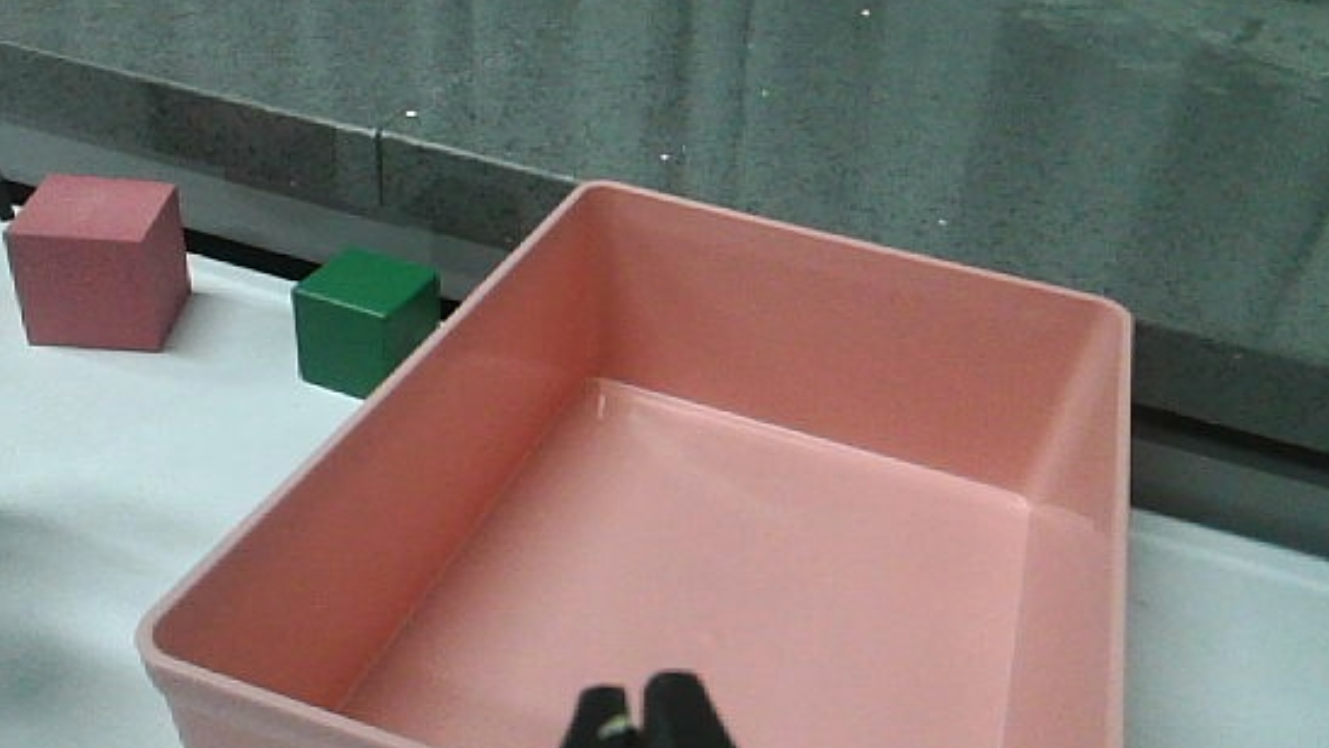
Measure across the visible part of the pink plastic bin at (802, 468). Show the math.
Real span: about 24.7 cm
Edges: (242, 524), (1121, 652)
Span in pixels = sqrt((1121 - 242)^2 + (652 - 524)^2) = 888 px
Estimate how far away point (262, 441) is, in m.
0.523
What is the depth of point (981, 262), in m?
0.532
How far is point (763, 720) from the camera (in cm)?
42.3
